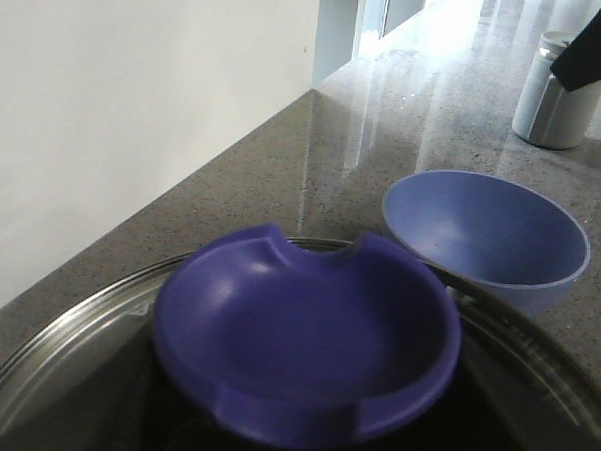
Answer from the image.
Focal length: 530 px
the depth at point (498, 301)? 0.184 meters
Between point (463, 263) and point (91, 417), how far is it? 0.388 meters
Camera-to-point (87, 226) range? 0.412 meters
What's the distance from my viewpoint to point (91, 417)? 0.082 meters
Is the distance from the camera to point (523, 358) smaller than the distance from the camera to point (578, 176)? Yes
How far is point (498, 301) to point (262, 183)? 0.365 meters
